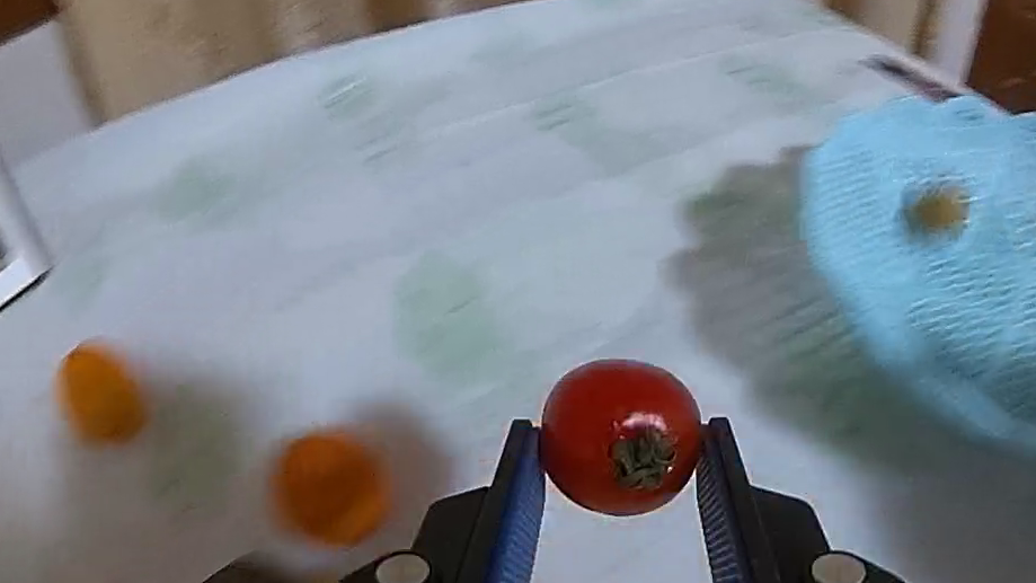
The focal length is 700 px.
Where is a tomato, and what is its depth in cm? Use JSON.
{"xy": [617, 426], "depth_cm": 11.4}
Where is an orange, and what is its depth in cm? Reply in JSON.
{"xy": [329, 483], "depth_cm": 19.0}
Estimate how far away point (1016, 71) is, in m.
1.634
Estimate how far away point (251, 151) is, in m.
0.374
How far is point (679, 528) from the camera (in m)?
0.213
